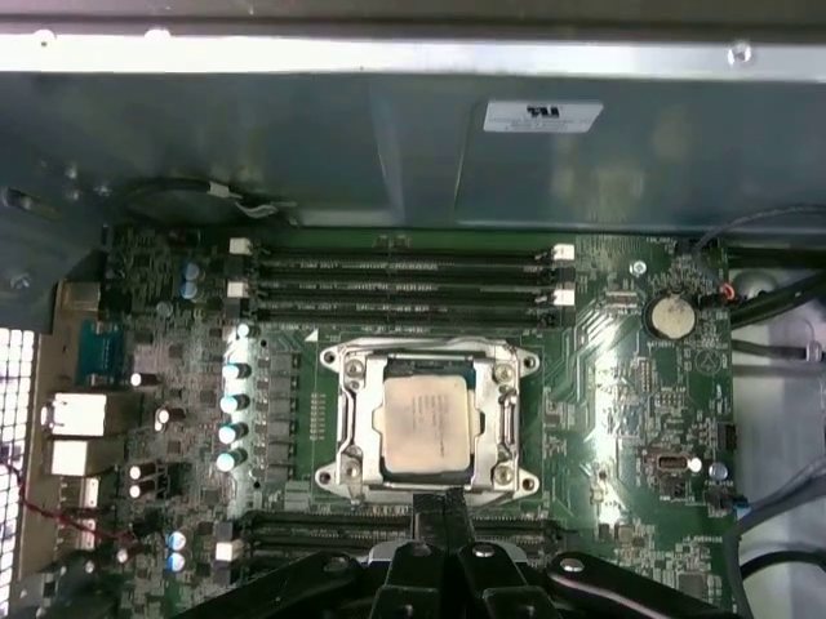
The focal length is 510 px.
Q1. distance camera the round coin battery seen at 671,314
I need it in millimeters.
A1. 236 mm

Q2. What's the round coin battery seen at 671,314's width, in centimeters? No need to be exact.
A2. 2 cm

